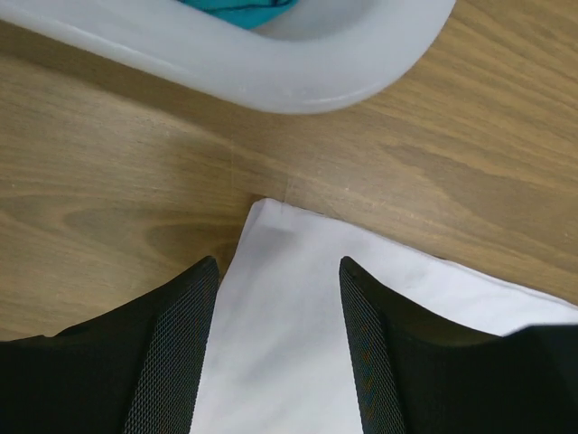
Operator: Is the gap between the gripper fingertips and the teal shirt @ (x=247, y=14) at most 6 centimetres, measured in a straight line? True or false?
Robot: False
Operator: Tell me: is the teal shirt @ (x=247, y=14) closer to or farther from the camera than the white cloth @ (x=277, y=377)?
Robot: Closer
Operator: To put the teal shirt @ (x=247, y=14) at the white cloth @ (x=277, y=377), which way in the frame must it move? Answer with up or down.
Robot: Down
